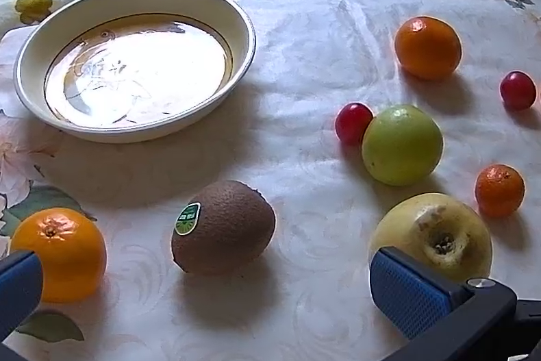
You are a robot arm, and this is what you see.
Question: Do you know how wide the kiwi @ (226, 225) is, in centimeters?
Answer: 6.0 cm

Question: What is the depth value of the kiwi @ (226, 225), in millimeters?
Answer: 276 mm

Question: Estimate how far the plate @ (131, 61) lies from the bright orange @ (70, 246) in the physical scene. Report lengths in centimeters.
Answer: 20.1 cm

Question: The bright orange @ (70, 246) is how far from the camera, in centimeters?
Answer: 26.9 cm

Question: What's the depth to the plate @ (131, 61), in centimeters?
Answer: 42.7 cm

